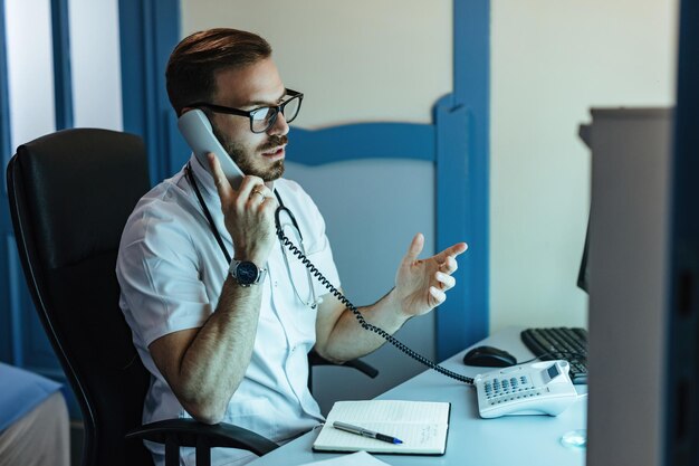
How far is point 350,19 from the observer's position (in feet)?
7.48

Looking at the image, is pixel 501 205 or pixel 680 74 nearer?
pixel 680 74

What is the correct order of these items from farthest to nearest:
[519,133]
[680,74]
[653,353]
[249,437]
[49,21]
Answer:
[49,21] → [519,133] → [249,437] → [653,353] → [680,74]

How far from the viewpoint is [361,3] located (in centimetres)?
226

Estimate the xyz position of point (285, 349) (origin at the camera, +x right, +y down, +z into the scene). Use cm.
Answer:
(-12, 22, 167)

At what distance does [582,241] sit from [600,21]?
0.53 metres

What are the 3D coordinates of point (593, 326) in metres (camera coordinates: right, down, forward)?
(0.18, 0.07, 0.64)

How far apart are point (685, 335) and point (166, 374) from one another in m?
1.19

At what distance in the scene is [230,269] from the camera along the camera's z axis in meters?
1.50

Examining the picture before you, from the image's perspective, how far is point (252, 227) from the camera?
1507mm

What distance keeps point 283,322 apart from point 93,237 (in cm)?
39

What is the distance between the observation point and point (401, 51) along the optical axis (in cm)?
224

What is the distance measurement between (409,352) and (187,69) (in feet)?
2.34

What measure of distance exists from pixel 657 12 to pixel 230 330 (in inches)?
49.3

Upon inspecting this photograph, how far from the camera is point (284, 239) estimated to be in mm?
1737

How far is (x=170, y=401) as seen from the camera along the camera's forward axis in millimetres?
1568

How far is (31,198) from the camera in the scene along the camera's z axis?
1477 mm

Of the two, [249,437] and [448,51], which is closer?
[249,437]

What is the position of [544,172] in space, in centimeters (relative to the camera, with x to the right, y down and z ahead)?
(48, -15, 215)

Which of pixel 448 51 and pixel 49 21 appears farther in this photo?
pixel 49 21

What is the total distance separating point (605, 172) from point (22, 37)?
253cm

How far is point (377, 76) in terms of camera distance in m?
2.27

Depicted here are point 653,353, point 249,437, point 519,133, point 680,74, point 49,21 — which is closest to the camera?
point 680,74
